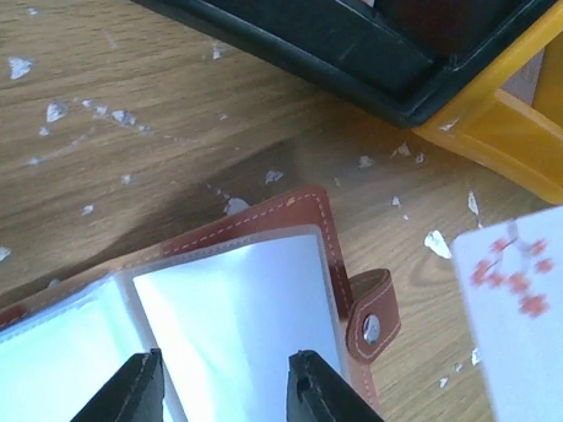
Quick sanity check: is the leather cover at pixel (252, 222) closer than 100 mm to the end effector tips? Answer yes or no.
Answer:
Yes.
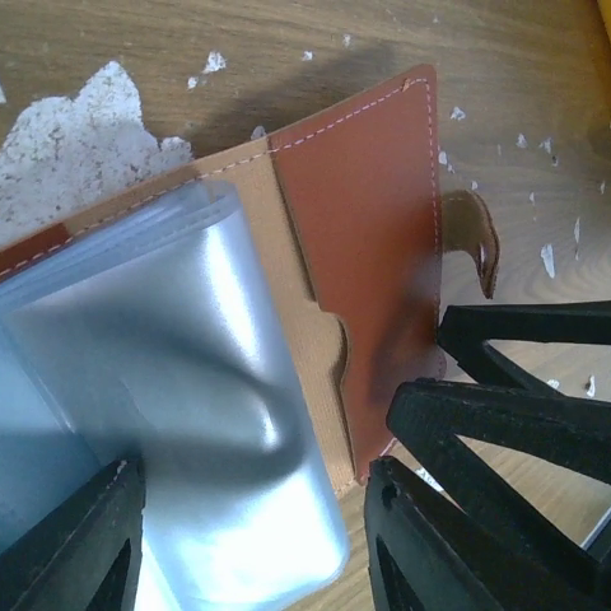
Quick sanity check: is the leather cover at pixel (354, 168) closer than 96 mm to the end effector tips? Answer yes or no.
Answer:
Yes.
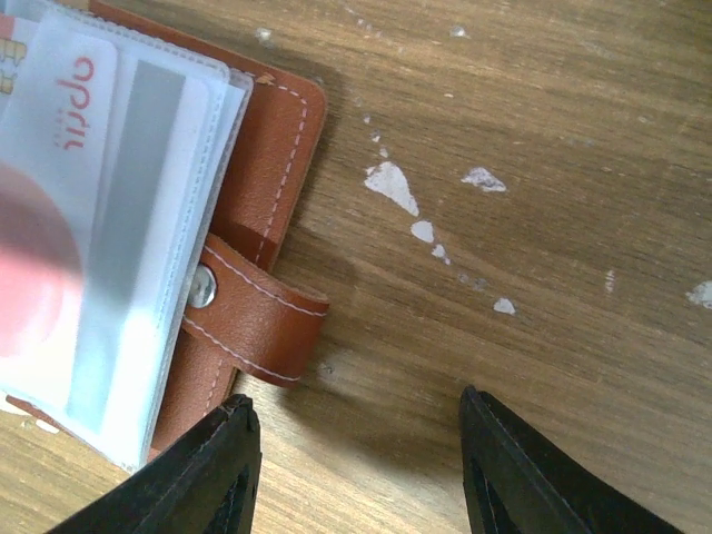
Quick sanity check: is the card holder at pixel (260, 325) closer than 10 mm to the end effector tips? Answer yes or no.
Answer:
No.
